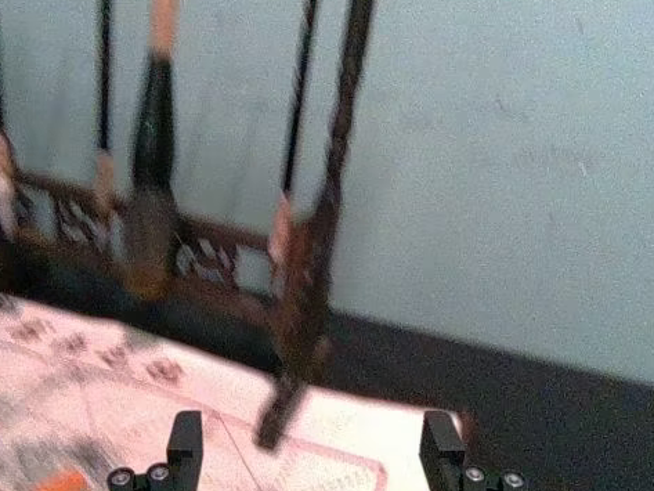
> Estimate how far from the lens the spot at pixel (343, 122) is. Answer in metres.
I'd estimate 0.280 metres.
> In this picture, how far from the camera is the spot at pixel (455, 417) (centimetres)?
Roughly 34.8 centimetres from the viewpoint.
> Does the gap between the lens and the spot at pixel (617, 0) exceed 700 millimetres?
No.
